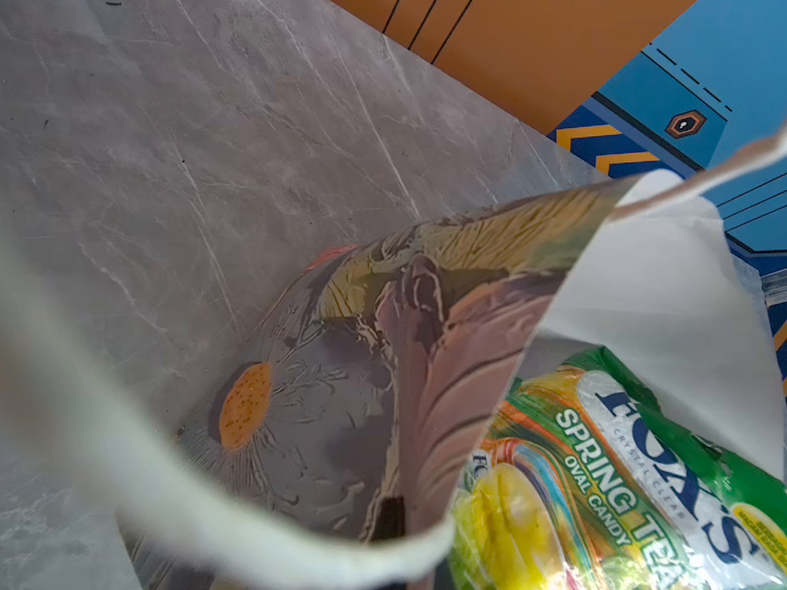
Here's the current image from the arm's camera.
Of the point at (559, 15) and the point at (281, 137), the point at (281, 137) is lower.
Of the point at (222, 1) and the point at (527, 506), the point at (222, 1) is lower.
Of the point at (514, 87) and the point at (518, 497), the point at (518, 497) is higher.
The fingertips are 9.7 inches off the floor.
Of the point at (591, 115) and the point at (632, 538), the point at (632, 538) is higher.
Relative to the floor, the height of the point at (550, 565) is 7.8 inches.
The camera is 13.5 inches above the floor.
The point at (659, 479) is 8.7 inches above the floor.
